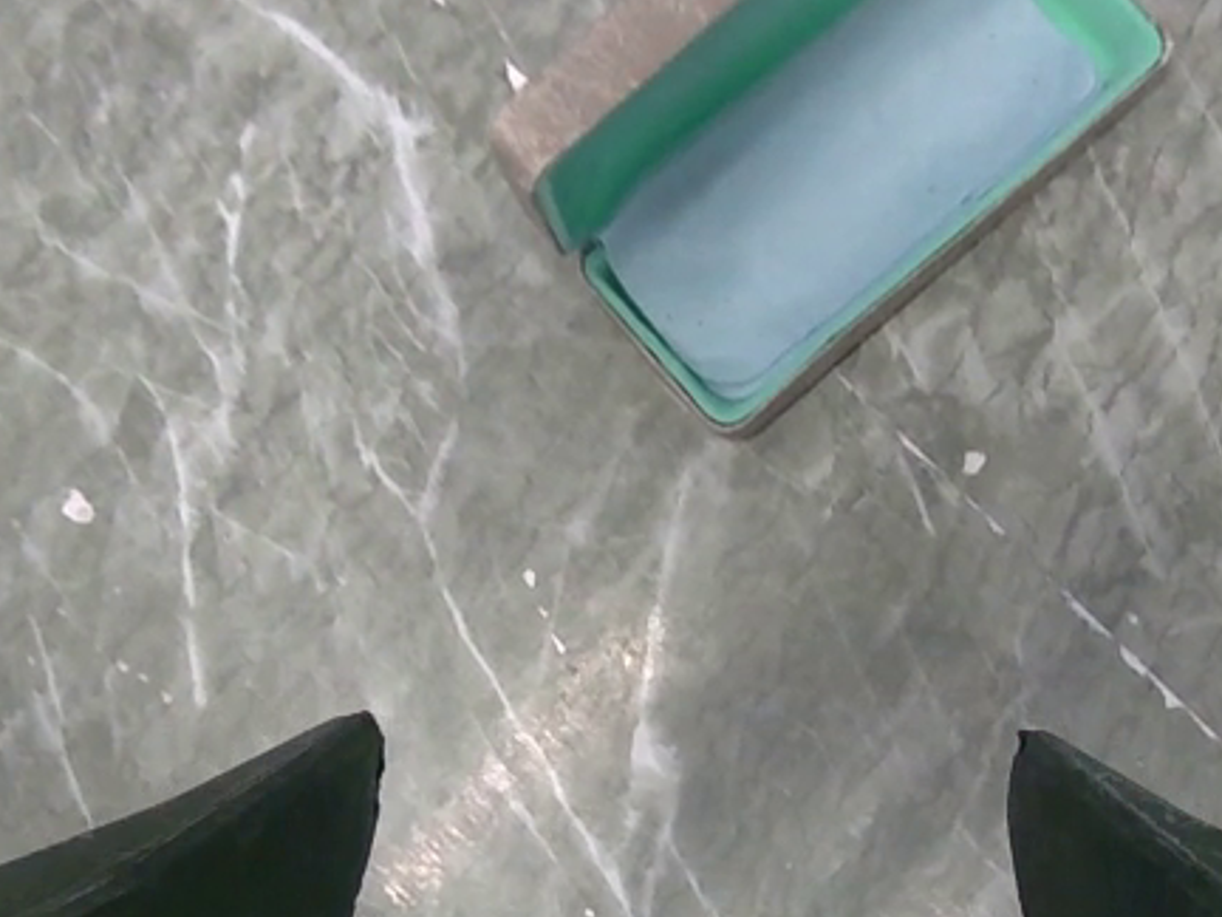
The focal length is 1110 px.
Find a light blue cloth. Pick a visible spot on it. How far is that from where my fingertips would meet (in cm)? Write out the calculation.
Where the fingertips would meet: pixel (690, 750), depth ≈ 14.9 cm
Light blue cloth: pixel (937, 94), depth ≈ 30.1 cm
Ahead = object depth - fingertip depth = 30.1 - 14.9 = 15.2 cm
Right of the fingertips ≈ 6.1 cm
Down from the fingertips ≈ -16.1 cm
Distance = √(ahead² + right² + down²) = √(15.2² + 6.1² + (-16.1)²) = 23.0 cm
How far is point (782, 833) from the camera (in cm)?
30.8
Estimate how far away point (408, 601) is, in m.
0.31
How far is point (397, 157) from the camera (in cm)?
31.8
